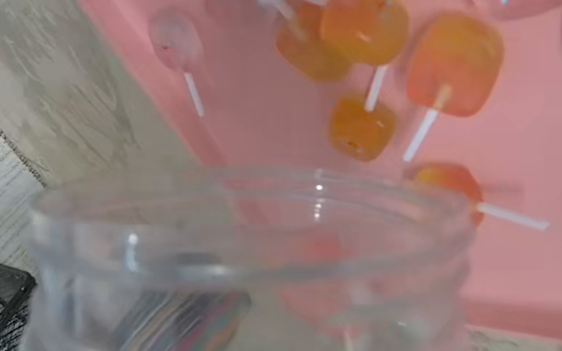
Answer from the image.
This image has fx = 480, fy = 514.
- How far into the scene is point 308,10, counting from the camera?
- 14.1 cm
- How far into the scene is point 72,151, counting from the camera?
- 31.5 cm
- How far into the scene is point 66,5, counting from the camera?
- 20.9 cm
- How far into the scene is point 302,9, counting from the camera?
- 14.2 cm
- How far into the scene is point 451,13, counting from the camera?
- 12.2 cm
